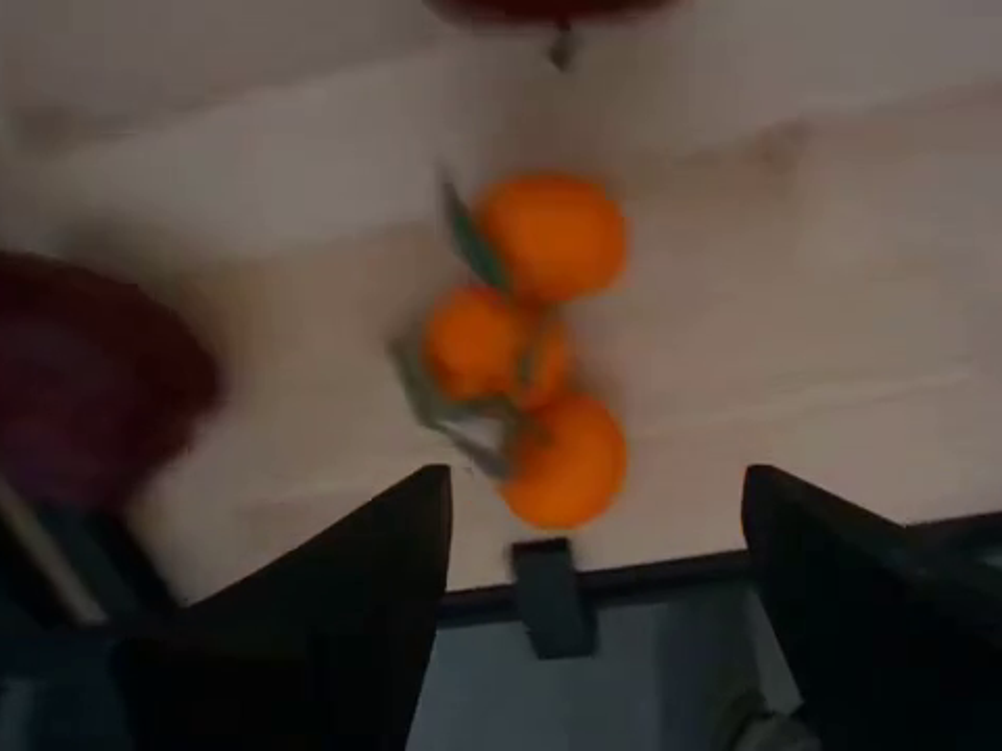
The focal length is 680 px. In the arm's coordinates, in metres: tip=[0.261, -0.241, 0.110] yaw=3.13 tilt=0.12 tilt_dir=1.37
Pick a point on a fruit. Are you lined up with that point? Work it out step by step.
Fruit: at (568, 451)
Where the gripper would land: (587, 306)
Error right in the picture ≈ -0.004 m
Error up in the picture ≈ -0.048 m
Picture right, in the arm's axes = (cos(yaw), sin(yaw)) = (cos(3.13), sin(3.13)) = (-1.000, 0.012)
Picture up, in the arm's axes = (-sin(yaw), cos(yaw)) = (-0.012, -1.000)
Move = error right * picture right + error up * picture up = -0.004 * (-1.000, 0.012) + (-0.048) * (-0.012, -1.000) = (0.005, 0.048) m
New position = tip + move = (0.261, -0.241) + (0.005, 0.048) = (0.266, -0.193) m
Distance to move = sqrt(0.005^2 + 0.048^2) = 0.048 m
Lined up (within 0.02 m)? 0.048 >= 0.02, so no
